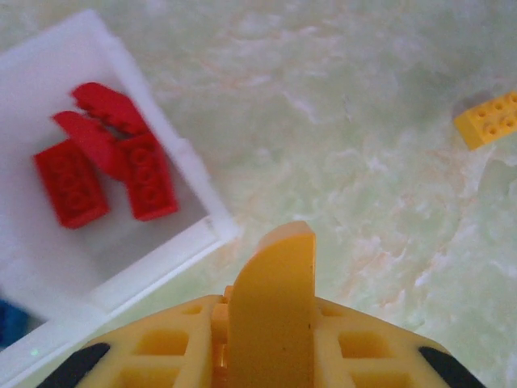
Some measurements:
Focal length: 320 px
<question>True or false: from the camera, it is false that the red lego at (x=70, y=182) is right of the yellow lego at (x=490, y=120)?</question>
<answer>True.</answer>
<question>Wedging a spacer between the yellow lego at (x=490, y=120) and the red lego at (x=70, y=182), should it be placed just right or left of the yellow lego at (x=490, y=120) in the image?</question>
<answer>Left.</answer>
